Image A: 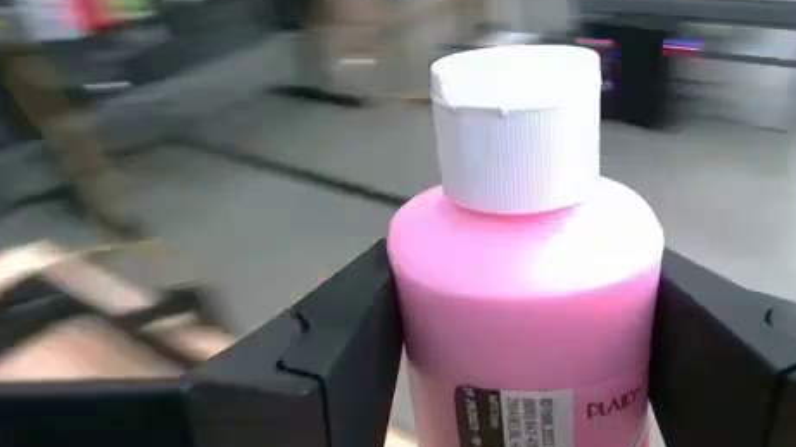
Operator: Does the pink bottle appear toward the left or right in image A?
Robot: Right.
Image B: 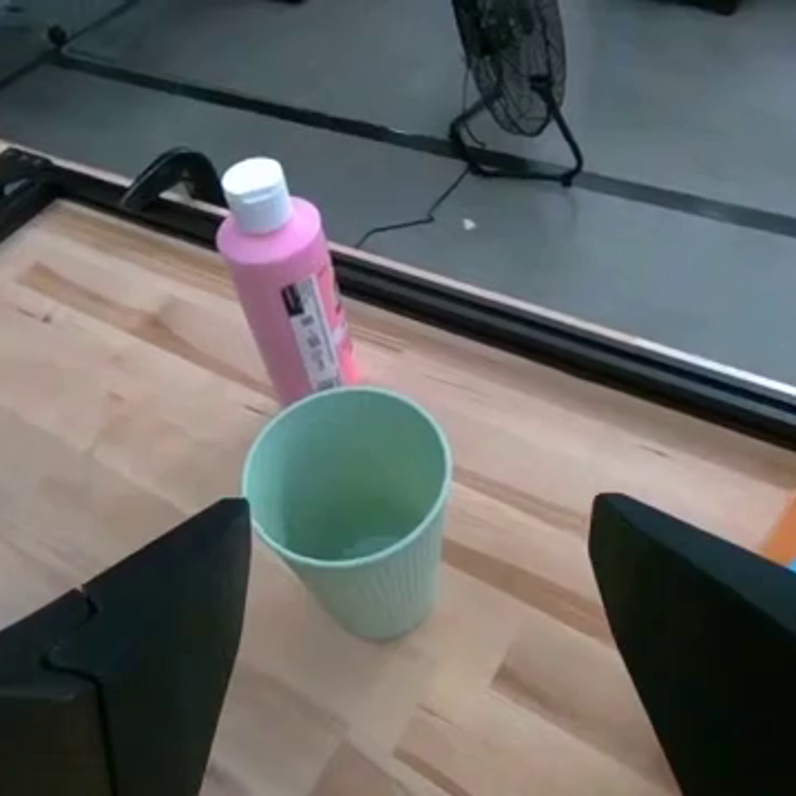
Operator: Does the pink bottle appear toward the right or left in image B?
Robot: Left.
